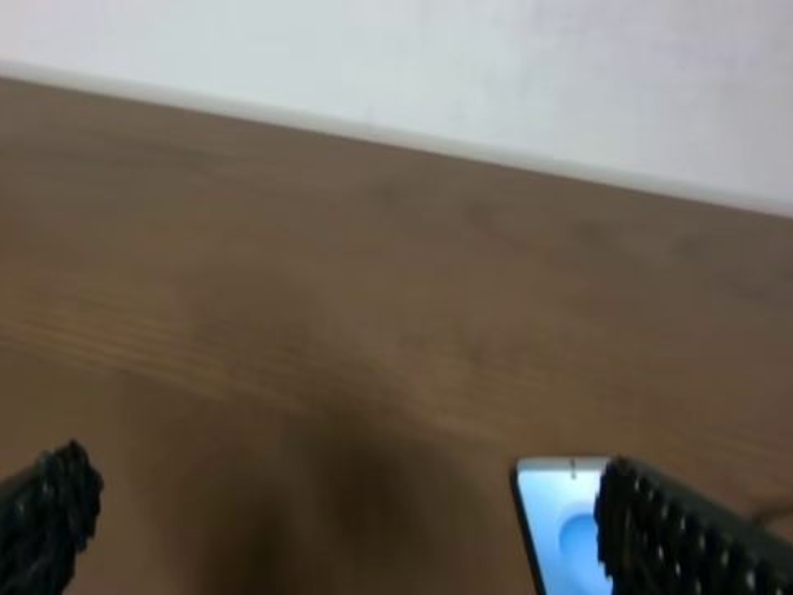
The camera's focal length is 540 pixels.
How far must I translate sideways so my jaws align with the phone located at 552,481, in inches? right by 4.8 in
If the end effector travels 5 in straight along where it's pointed, does it stop short of the phone located at 552,481? Write 1 for yes and 0 for no. 1
